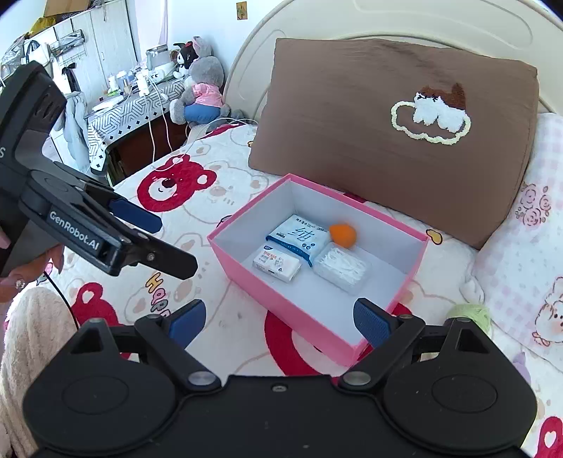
Pixel column 316, row 156 sits 0.549 m from the camera.
The distance separating pixel column 394, row 82 and pixel column 316, row 156 is roughly 0.237 m.
Pixel column 442, row 235 lies at roughly 0.454 m from the camera.
Between pixel column 430, row 302 and pixel column 209, row 85, the lens is nearest to pixel column 430, row 302.
